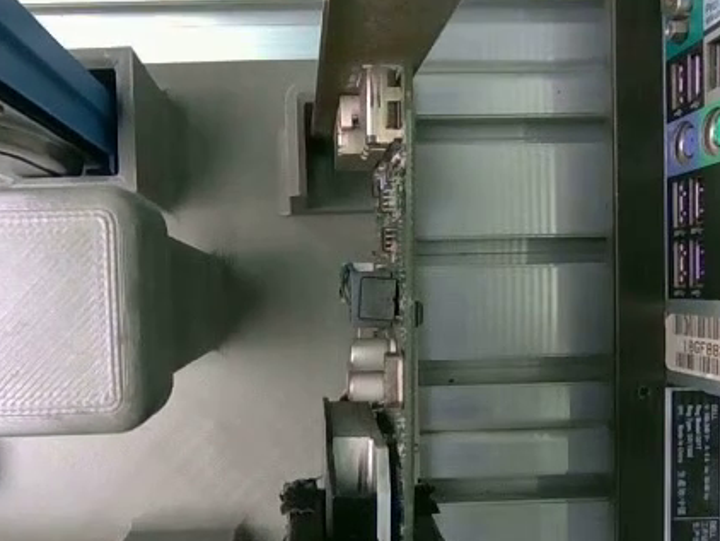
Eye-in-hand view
Q1. I'd like the distance from the camera to point (601, 396).
[A] 8.9 in
[B] 18.7 in
[C] 12.9 in
A1. A

Q2. Please report the distance between the lens and point (297, 294).
[A] 2.4 in
[B] 4.5 in
[C] 8.5 in
A2. C

Q3. Is it more than 5.3 in from the camera to point (647, 232)?
[A] No
[B] Yes
A3. B

Q4. Measure the straight-line distance from point (70, 451) to point (104, 5).
[A] 3.4 in
[B] 5.7 in
A4. B

Q5. is point (70, 451) closer than 3.8 in to the camera
[A] No
[B] Yes
A5. A

